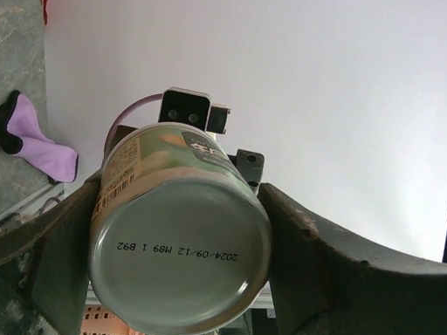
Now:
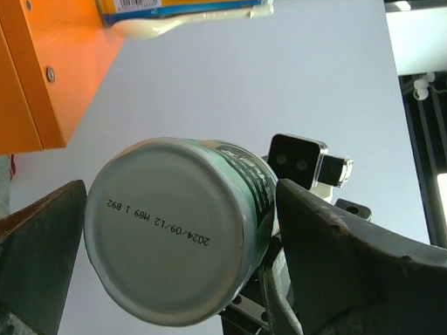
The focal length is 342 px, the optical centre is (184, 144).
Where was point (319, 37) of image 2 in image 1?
out of view
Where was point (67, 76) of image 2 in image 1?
out of view
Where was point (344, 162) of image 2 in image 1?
moved
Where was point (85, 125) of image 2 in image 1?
out of view
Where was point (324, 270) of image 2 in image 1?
on the gripper
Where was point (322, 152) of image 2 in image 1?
moved
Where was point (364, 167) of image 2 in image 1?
[423, 60]
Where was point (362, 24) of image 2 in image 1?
out of view
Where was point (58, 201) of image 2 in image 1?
on the gripper
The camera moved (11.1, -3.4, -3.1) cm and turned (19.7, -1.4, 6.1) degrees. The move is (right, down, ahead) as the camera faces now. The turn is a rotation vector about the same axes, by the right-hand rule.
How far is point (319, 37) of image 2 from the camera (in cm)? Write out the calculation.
Same point in image 1: out of view, so can't triangulate
Depth ≈ 82.1 cm
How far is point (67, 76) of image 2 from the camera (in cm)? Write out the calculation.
Same point in image 1: out of view, so can't triangulate
Depth ≈ 18.8 cm
